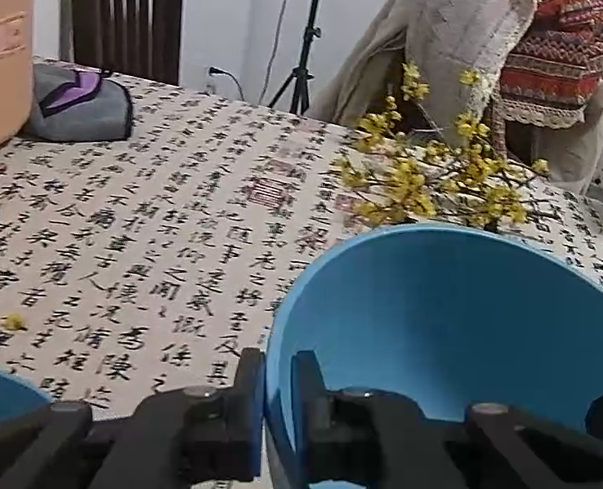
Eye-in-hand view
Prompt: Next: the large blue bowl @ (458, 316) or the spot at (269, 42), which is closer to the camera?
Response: large blue bowl @ (458, 316)

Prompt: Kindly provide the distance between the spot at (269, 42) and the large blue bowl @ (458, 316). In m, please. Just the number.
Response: 1.865

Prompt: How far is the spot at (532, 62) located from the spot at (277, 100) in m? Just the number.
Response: 0.989

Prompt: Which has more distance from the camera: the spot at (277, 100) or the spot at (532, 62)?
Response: spot at (277, 100)

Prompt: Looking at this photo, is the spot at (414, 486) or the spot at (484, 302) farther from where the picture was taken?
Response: spot at (484, 302)

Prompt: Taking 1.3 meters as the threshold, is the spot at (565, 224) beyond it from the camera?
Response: No.

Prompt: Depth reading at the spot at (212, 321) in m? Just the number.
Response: 0.440

